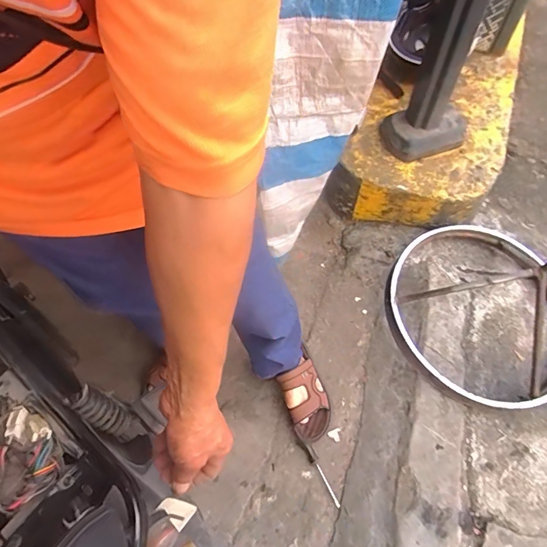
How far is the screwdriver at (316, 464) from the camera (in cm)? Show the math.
Edges: (300, 436), (340, 507)
Actual size across the view ~ 18.9 cm
Size in pixels = sqrt((340 - 300)**2 + (507 - 436)**2) = 81 px
Focal length ~ 400 px
Depth = focal length * actual size / size in pixels = 400 * 18.9 / 81 = 93.3 cm
